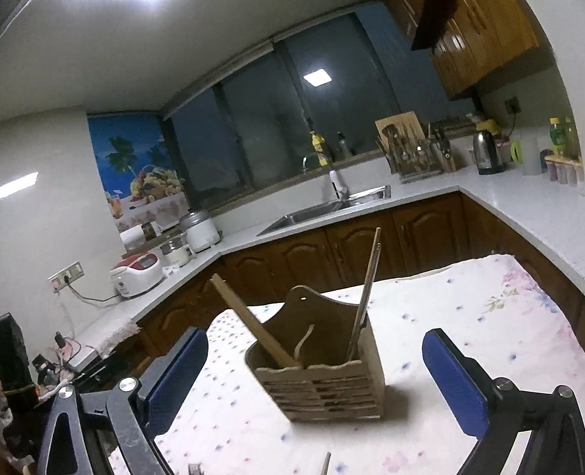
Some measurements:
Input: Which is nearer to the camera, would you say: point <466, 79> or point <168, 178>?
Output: I'd say point <466, 79>.
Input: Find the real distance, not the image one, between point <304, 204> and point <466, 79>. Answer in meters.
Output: Approximately 1.41 m.
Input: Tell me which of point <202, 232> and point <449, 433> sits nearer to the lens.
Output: That's point <449, 433>.
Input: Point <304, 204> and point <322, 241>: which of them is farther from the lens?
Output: Point <304, 204>.
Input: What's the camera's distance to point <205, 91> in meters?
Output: It's roughly 2.09 m from the lens.
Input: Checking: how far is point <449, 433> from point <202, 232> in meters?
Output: About 1.91 m apart.
